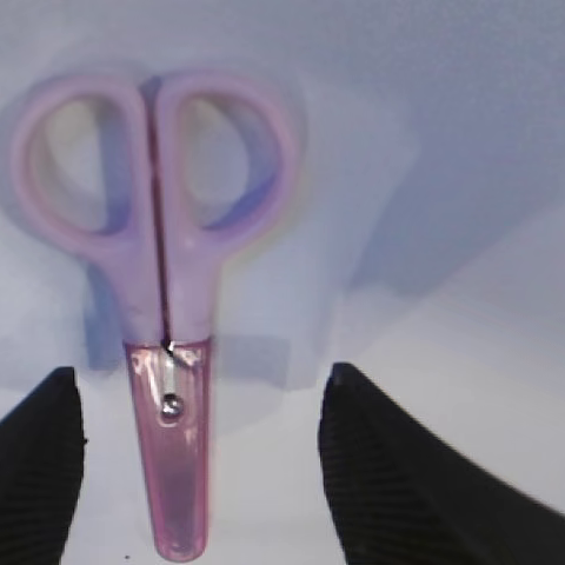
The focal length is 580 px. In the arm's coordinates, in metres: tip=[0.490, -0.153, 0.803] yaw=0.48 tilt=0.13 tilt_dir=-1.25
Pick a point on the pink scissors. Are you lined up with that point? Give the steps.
Pink scissors: pixel (165, 354)
Going straight down, the gripper lands at: (199, 363)
Gap right in the image: about -0.007 m
Gap up in the image: about 0.001 m
Image right, in the arm's axes = (cos(yaw), sin(yaw)) = (cos(0.48), sin(0.48)) = (0.887, 0.462)
Image up, in the arm's axes = (-sin(yaw), cos(yaw)) = (-0.462, 0.887)
Move = gap right * image right + gap up * image up = -0.007 * (0.887, 0.462) + 0.001 * (-0.462, 0.887) = (-0.007, -0.002) m
Goal = tip + move = (0.490, -0.153) + (-0.007, -0.002) = (0.483, -0.155) m
Length of the move = sqrt((-0.007)^2 + (-0.002)^2) = 0.007 m
Lined up (within 0.02 m)? 0.007 < 0.02, so yes
